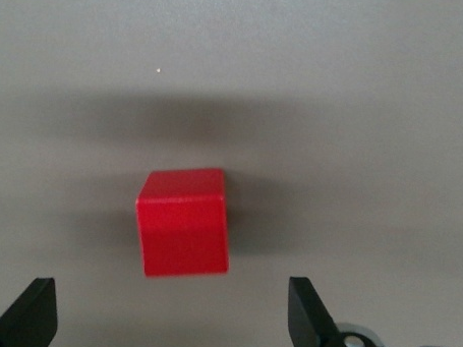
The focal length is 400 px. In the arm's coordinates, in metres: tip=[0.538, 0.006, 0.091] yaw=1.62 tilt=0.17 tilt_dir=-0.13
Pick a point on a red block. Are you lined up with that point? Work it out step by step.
Red block: at (179, 204)
Where the gripper would land: (182, 223)
Offset right in the image ≈ -0.001 m
Offset up in the image ≈ 0.012 m
Image right, in the arm's axes = (cos(yaw), sin(yaw)) = (cos(1.62), sin(1.62)) = (-0.049, 0.999)
Image up, in the arm's axes = (-sin(yaw), cos(yaw)) = (-0.999, -0.049)
Move = offset right × image right + offset up × image up = -0.001 × (-0.049, 0.999) + 0.012 × (-0.999, -0.049) = (-0.012, -0.002) m
Goal = tip + move = (0.538, 0.006) + (-0.012, -0.002) = (0.526, 0.004) m
Length of the move = √((-0.012)² + (-0.002)²) = 0.012 m
Lined up (within 0.02 m)? 0.012 < 0.02, so yes
